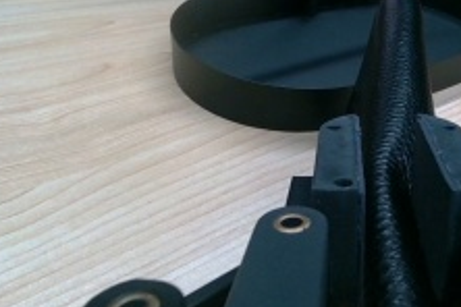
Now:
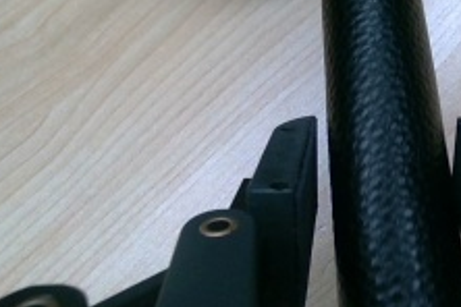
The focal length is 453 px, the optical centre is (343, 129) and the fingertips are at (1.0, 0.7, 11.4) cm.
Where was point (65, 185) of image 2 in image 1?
[28, 254]
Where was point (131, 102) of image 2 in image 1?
[128, 196]
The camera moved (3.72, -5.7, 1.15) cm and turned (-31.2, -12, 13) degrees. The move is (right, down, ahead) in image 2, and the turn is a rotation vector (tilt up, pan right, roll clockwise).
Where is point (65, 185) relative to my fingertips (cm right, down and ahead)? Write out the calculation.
In image 1: (28, 254)
Lens distortion: small
Corrected for the turn = (28, 254) rotated by (31.2, 12, -13) degrees = (164, 52)
Parallax in y = 52 - 185 = -133 px
Pixels from centre = 52 - 129 = -77 px
Depth = (focal length * move down - pixels from centre * move ahead) / parallax = (453 * (-5.7) - (-77) * 1.15) / (-133) = (-2582.1 - (-88.55)) / (-133) = -2493.55 / (-133) = 18.7 cm
Right of the camera ≈ -11.6 cm
Down from the camera ≈ 2.4 cm
Offset = (right, down, depth) - fingertips = (-11.6, 2.4, 18.7) - (1.0, 0.7, 11.4) = (-12.6, 1.7, 7.3) cm
If I closed now, would that point be between the fingertips? no
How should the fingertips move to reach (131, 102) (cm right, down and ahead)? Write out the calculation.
In image 1: (128, 196)
Lens distortion: small
Corrected for the turn = (128, 196) rotated by (31.2, 12, -13) degrees = (221, -19)
Parallax in y = -19 - 102 = -121 px
Pixels from centre = -19 - 129 = -148 px
Depth = (focal length * move down - pixels from centre * move ahead) / parallax = (453 * (-5.7) - (-148) * 1.15) / (-121) = (-2582.1 - (-170.2)) / (-121) = -2411.9 / (-121) = 19.9 cm
Right of the camera = (x - centre x) * depth / focal length = (131 - 343) * 19.9 / 453 = -9.3 cm
Down from the camera = (y - centre y) * depth / focal length = (102 - 129) * 19.9 / 453 = -1.2 cm
Offset = (right, down, depth) - fingertips = (-9.3, -1.2, 19.9) - (1.0, 0.7, 11.4) = (-10.3, -1.9, 8.5) cm
If I closed now, would that point be between the fingertips? no
